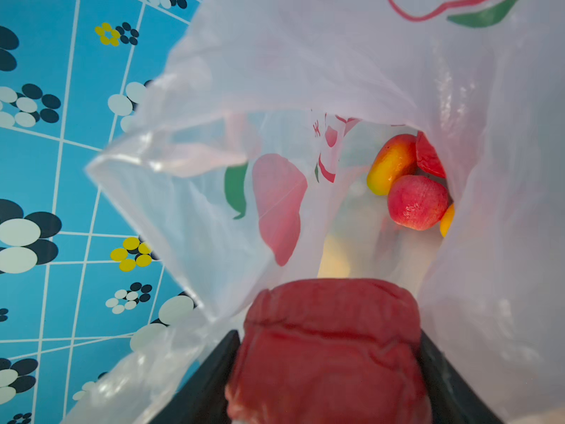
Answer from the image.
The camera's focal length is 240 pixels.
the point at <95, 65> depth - 462 mm
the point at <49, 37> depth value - 430 mm
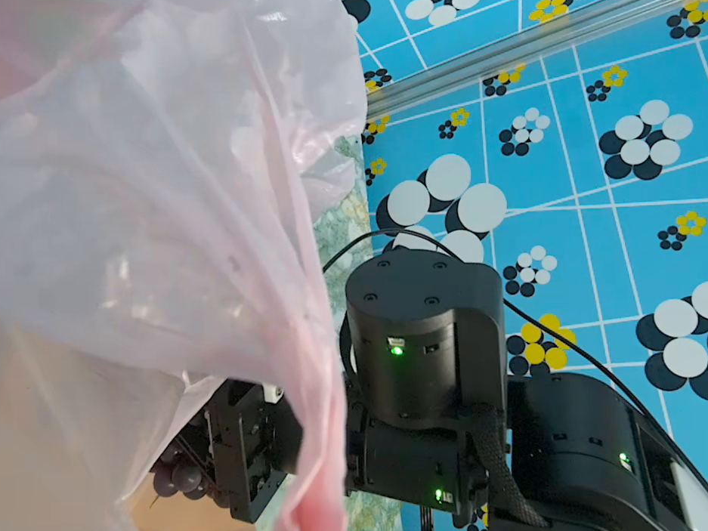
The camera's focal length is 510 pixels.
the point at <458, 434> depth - 240 mm
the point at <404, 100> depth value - 920 mm
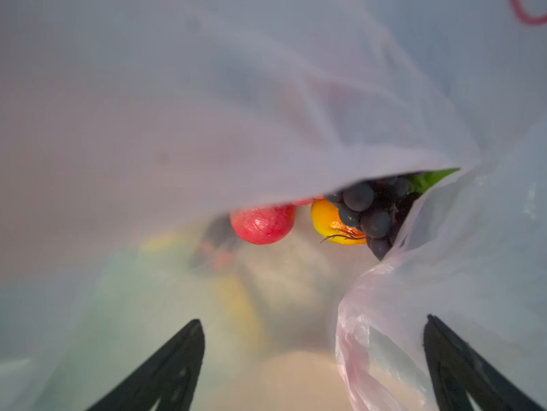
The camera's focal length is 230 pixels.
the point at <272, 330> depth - 266 mm
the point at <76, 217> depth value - 352 mm
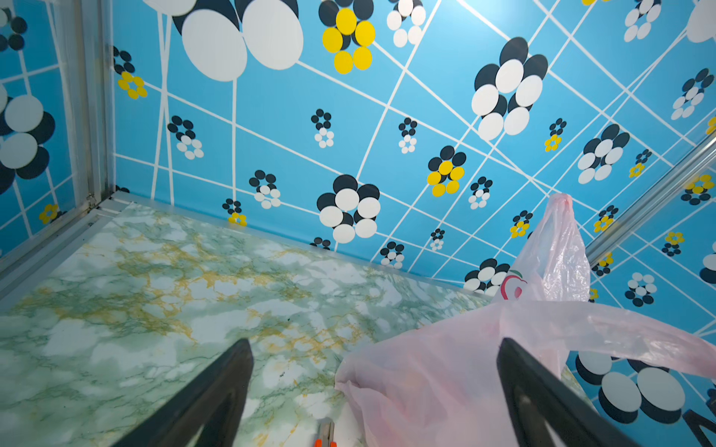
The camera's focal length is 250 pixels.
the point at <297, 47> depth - 414 mm
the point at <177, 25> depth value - 376 mm
